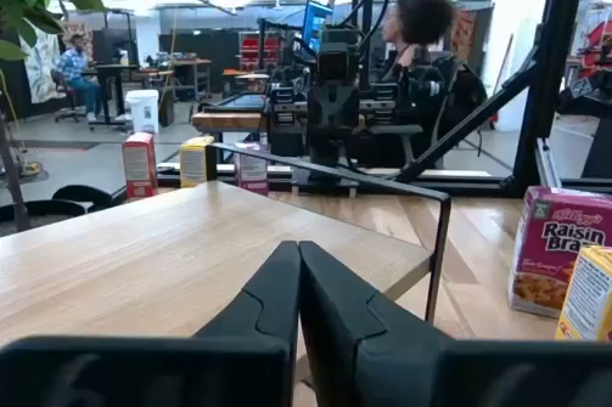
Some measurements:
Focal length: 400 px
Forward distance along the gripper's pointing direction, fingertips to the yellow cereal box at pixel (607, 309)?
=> 0.113 m
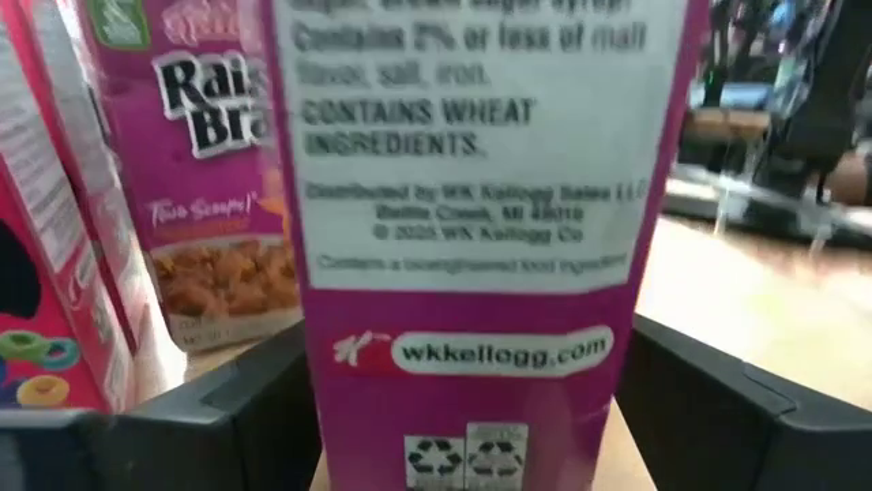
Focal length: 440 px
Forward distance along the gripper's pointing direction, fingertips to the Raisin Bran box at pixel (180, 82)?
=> 0.041 m
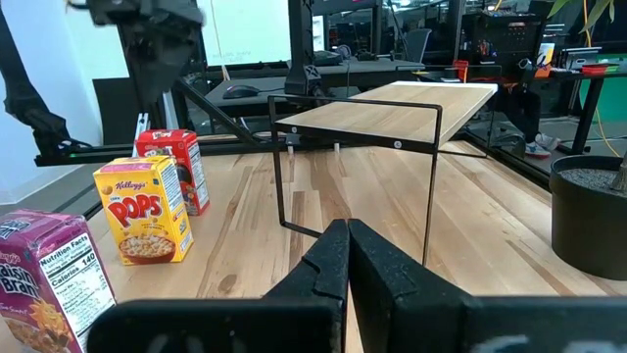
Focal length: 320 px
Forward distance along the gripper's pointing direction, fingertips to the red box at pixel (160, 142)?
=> 0.334 m
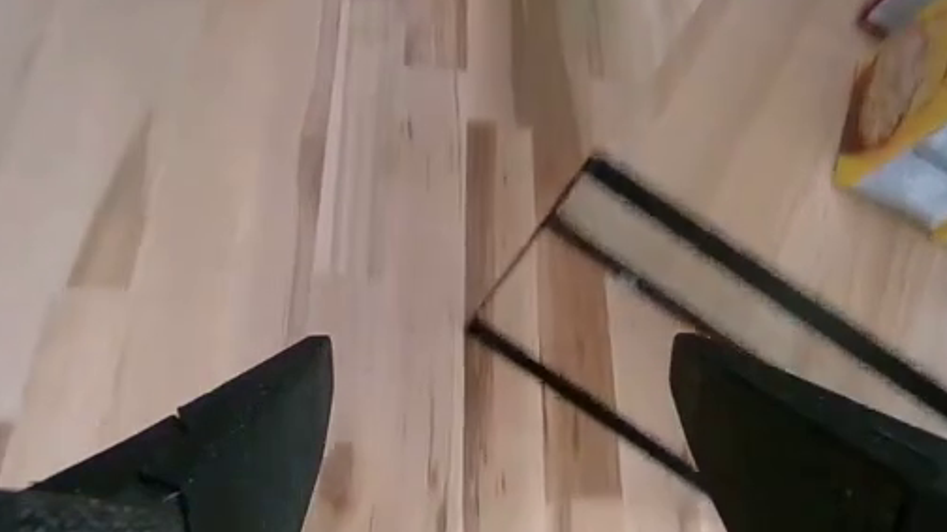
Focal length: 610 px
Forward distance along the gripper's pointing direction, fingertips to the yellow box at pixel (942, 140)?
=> 0.108 m
